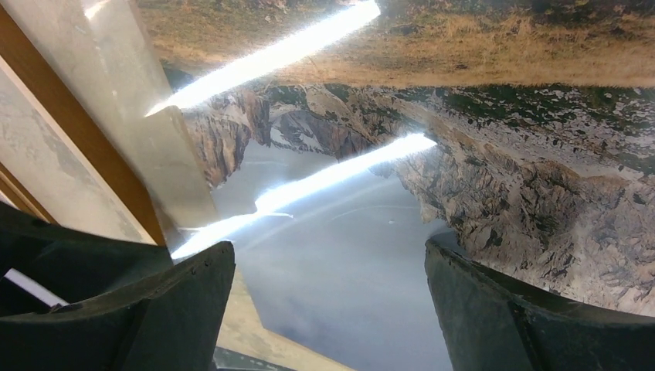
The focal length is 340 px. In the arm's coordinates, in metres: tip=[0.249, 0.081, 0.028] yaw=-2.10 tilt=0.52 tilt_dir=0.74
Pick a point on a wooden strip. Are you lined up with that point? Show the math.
Wooden strip: at (21, 56)
Going straight down, the gripper lands at: (352, 217)
Error right in the picture ~ -0.243 m
Error up in the picture ~ 0.045 m
Picture right, in the arm's axes = (cos(yaw), sin(yaw)) = (cos(-2.10), sin(-2.10)) = (-0.505, -0.863)
Picture up, in the arm's axes = (-sin(yaw), cos(yaw)) = (0.863, -0.505)
Move = error right * picture right + error up * picture up = -0.243 * (-0.505, -0.863) + 0.045 * (0.863, -0.505) = (0.162, 0.187) m
Goal = tip + move = (0.249, 0.081) + (0.162, 0.187) = (0.411, 0.268) m
Length of the move = sqrt(0.162**2 + 0.187**2) = 0.247 m
Lined up (within 0.02 m)? 0.247 >= 0.02, so no
